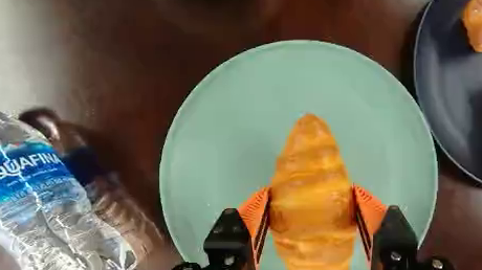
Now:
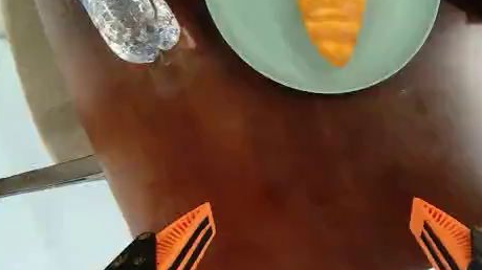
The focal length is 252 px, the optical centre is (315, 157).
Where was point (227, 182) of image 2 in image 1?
out of view
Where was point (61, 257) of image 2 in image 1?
out of view
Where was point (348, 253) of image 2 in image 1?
out of view
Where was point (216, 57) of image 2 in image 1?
out of view
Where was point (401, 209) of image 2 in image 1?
out of view
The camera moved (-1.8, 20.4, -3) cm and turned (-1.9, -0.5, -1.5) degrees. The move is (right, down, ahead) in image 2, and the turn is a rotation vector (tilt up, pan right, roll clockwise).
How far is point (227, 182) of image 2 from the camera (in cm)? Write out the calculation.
Match in image 1: out of view, so can't triangulate
Depth by eye ~ 27.2 cm
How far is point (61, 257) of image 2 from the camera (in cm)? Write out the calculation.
Match in image 1: out of view, so can't triangulate
Depth by eye ~ 89.5 cm
